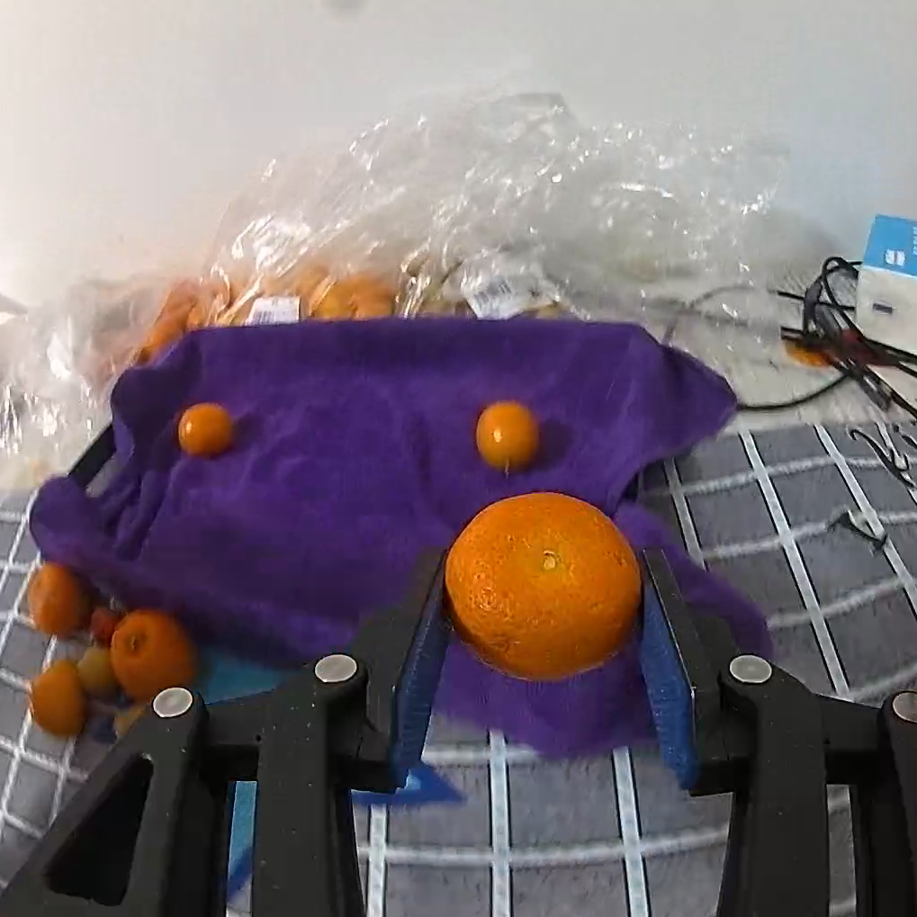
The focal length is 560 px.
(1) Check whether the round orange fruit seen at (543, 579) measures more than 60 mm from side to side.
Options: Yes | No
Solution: No
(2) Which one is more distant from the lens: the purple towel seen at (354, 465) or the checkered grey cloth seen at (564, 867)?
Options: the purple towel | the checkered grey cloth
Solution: the purple towel
